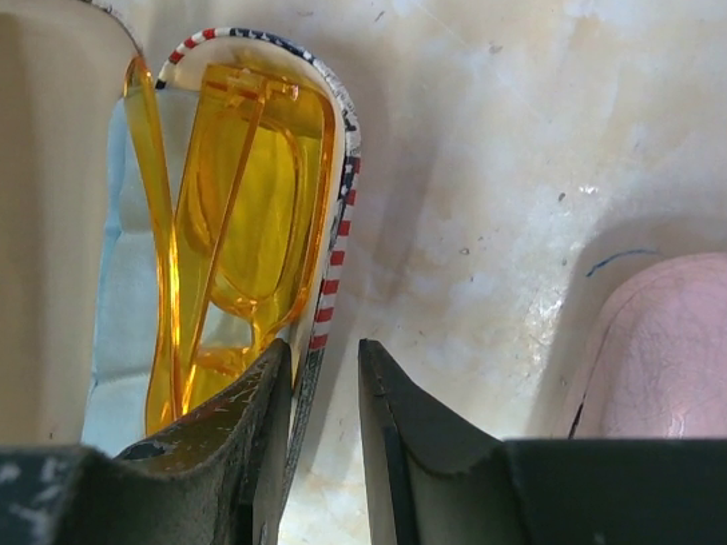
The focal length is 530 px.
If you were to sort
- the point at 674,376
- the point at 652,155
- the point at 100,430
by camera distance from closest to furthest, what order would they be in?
the point at 674,376 → the point at 652,155 → the point at 100,430

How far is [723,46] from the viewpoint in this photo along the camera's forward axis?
0.12 meters

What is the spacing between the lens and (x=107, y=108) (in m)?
0.14

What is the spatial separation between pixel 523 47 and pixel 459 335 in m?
0.08

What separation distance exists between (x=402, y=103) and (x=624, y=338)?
7.8cm

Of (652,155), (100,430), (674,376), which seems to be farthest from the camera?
(100,430)

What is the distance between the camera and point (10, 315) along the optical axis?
4.88 inches

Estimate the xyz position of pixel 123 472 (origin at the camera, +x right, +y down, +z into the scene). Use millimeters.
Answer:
(-18, 15, 38)

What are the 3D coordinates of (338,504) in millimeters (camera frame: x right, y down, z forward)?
(-9, 83, 185)

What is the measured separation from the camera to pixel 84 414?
0.510 ft

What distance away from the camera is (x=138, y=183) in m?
0.14

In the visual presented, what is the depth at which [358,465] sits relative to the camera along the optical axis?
0.18 m

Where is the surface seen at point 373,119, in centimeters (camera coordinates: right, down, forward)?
(0.3, -4.1, 14.1)

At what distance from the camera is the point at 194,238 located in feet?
0.49

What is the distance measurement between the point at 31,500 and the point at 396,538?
0.05 metres

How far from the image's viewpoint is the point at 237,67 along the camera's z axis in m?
0.14

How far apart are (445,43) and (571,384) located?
101 mm

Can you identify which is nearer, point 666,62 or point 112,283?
point 666,62

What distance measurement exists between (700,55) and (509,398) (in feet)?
0.33

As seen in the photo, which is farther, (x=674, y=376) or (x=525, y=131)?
(x=525, y=131)

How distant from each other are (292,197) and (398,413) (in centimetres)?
7.2

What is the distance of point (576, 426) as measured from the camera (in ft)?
0.44

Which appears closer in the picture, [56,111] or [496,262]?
[56,111]
